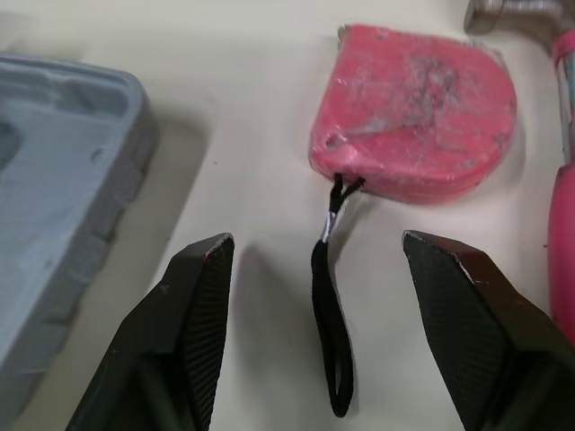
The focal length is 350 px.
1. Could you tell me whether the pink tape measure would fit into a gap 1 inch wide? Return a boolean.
False
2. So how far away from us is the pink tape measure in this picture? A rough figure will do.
Depth: 4 inches.
